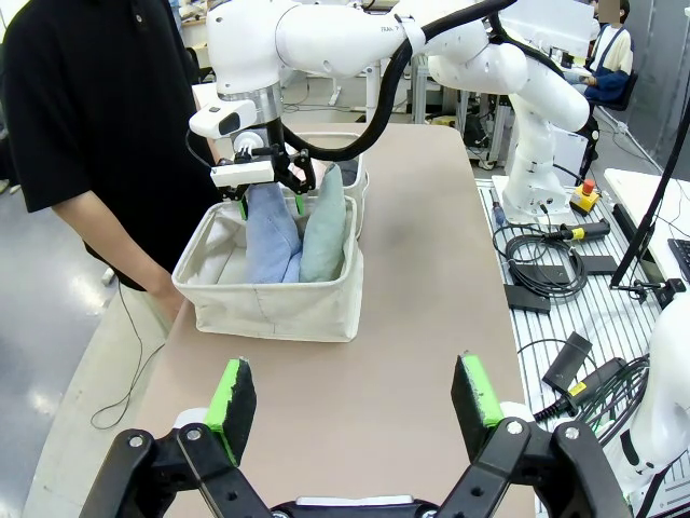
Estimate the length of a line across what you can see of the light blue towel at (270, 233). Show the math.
Real size ≈ 8.4 cm
Edge pixels: (246, 233), (298, 233)
Size in pixels = 298 - 246 = 52 px
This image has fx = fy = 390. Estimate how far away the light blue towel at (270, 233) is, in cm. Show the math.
Depth = focal length × real size / size in pixels = 390 × 8.4 / 52 = 63.0 cm
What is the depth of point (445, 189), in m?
0.908
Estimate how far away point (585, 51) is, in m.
1.941
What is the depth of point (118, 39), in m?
0.511
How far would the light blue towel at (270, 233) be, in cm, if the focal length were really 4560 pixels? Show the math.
Depth = focal length × real size / size in pixels = 4560 × 8.4 / 52 = 736.6 cm
